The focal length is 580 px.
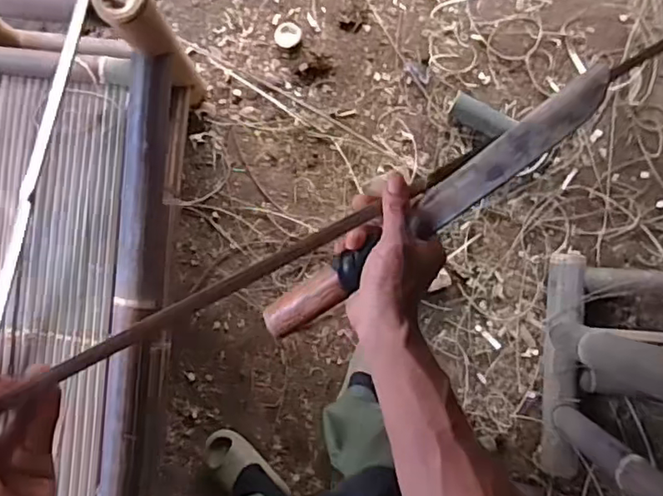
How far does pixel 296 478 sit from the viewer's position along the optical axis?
1.35 m

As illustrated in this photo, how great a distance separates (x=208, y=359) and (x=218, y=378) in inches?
1.98

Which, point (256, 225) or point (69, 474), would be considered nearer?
point (69, 474)

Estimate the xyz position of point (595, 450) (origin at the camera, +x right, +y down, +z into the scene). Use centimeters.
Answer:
(49.9, 38.3, 110.0)

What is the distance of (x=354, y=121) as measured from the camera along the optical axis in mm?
1355

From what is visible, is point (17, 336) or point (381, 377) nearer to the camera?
point (381, 377)

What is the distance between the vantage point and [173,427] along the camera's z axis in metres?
1.36

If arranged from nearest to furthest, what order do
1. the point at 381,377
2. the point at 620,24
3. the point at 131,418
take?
the point at 381,377 → the point at 131,418 → the point at 620,24

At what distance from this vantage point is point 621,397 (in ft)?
4.30

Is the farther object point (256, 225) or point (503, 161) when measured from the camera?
point (256, 225)

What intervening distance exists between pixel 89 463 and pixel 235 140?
737 mm

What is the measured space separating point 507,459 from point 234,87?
3.452 ft

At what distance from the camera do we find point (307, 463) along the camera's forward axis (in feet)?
4.42

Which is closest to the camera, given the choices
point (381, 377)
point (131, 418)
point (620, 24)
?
point (381, 377)

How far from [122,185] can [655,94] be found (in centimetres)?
115.8

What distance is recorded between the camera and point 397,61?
1350mm

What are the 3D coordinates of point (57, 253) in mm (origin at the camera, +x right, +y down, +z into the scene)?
(-492, 10, 1049)

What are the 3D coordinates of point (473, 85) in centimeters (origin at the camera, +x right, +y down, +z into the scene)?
(32.8, -37.6, 134.7)

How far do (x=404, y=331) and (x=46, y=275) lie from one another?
2.712 ft

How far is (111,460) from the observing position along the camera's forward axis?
1049 mm

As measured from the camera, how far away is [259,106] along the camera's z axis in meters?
1.35

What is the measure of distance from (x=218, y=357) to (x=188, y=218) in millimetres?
332

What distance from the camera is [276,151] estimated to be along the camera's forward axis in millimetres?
1355
